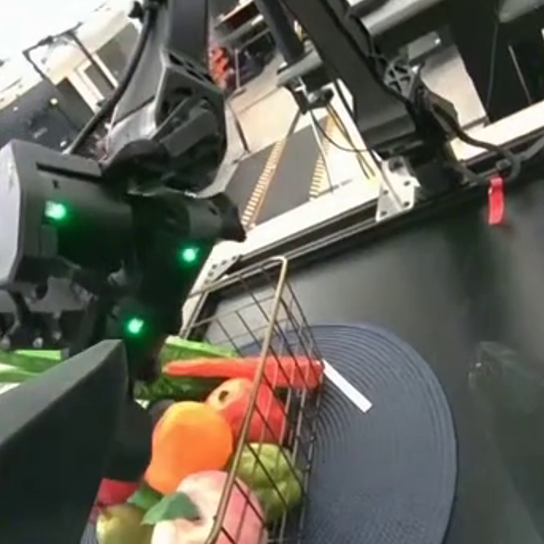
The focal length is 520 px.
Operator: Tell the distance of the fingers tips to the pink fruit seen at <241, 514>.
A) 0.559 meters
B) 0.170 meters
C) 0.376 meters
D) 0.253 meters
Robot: D
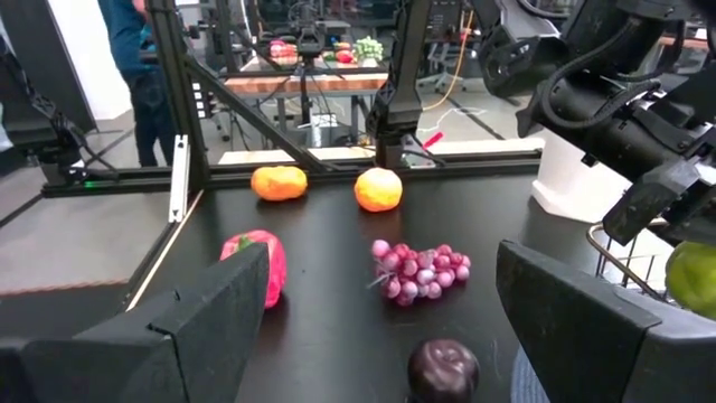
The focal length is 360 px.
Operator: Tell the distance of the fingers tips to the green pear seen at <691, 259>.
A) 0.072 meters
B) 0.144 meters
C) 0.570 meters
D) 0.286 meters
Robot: D
